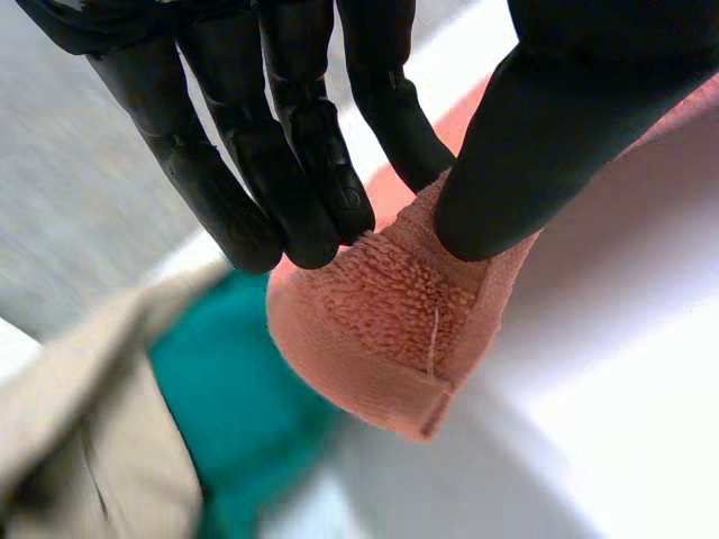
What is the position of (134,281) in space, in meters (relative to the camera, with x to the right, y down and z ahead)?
(-0.363, 0.013, 0.704)

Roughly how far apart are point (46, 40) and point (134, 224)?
252 mm

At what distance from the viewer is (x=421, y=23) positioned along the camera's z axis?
751 mm

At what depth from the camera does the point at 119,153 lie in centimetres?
62.3

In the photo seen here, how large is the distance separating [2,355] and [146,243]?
0.239m

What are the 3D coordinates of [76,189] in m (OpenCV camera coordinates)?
(-0.401, -0.119, 0.618)

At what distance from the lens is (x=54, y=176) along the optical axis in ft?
1.970

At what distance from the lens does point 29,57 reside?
54.0cm

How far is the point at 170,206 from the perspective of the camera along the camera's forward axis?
68.2 cm

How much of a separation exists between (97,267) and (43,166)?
15.9 cm

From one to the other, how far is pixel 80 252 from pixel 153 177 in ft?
0.508

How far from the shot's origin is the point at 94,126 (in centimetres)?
59.7

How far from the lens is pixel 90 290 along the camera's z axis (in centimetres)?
67.9

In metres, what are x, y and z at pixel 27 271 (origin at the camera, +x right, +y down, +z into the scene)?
(-0.481, -0.003, 0.631)

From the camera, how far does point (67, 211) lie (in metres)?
0.625

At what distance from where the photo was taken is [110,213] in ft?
2.130

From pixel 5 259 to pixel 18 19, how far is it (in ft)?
1.023

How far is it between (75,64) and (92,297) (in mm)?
334
